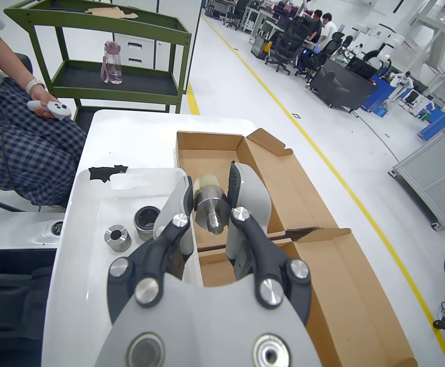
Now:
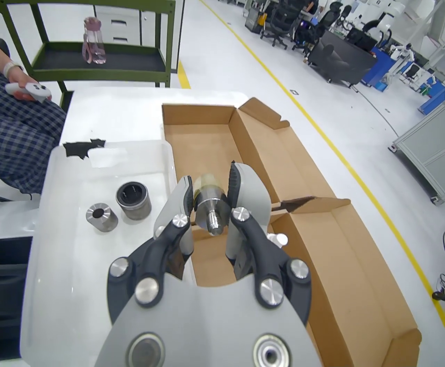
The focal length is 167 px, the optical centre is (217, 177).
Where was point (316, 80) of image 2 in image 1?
[317, 104]
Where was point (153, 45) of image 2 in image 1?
[166, 69]
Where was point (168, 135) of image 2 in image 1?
[181, 160]
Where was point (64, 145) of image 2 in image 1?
[89, 169]
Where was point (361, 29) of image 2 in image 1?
[361, 58]
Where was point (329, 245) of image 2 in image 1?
[330, 274]
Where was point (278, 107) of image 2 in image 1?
[281, 129]
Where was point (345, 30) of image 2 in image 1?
[346, 58]
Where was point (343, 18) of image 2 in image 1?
[345, 47]
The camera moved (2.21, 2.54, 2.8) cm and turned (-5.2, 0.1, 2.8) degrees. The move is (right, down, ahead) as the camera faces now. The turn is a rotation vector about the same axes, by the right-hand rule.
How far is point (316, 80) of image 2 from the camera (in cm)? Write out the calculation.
Match in image 1: (317, 104)
Lens distortion: too large to triangulate
Estimated depth ~ 306.5 cm
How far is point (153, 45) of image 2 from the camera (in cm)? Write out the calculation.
Match in image 1: (166, 69)
Lens distortion: too large to triangulate
Estimated depth ~ 161.0 cm
